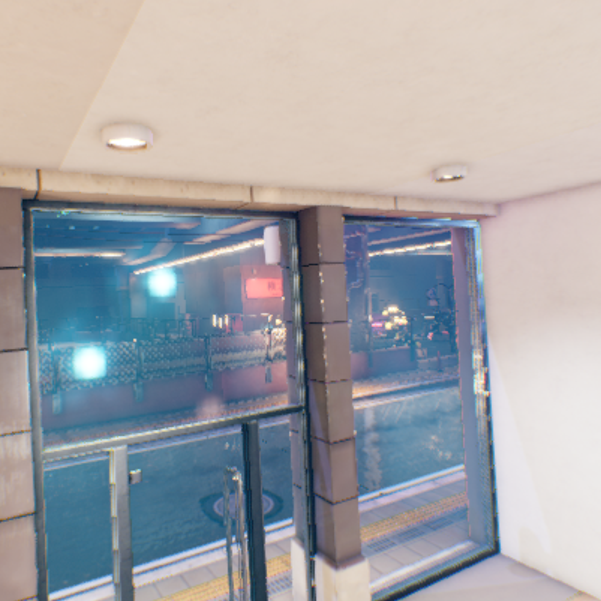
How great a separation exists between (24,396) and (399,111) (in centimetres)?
303

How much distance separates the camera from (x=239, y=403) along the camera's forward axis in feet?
50.5

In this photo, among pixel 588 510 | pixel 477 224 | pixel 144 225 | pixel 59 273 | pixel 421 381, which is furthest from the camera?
pixel 59 273

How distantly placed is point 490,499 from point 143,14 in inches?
266

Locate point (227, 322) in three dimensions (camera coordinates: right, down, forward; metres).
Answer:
(-6.15, 1.79, 38.44)

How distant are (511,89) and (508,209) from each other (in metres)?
3.84

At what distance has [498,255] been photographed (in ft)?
20.7

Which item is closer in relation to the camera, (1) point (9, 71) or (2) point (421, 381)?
(1) point (9, 71)

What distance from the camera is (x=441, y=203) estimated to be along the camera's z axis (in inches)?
223

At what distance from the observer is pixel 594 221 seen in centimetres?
542

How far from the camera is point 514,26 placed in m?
1.95

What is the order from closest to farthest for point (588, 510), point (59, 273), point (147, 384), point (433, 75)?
point (433, 75) < point (588, 510) < point (147, 384) < point (59, 273)

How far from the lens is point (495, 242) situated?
6.33 m

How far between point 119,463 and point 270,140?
110 inches

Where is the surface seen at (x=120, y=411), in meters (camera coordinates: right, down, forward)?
(-5.37, 3.27, 13.71)

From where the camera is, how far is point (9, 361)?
3.09 metres

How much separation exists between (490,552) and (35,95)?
699cm

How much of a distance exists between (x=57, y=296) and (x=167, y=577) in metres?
52.6

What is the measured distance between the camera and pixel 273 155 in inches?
133

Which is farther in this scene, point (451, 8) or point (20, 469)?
point (20, 469)

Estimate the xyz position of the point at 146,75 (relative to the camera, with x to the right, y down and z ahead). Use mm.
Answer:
(-687, -992, 2020)

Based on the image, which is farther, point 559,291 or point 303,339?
point 559,291

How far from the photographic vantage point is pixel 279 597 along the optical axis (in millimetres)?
5516
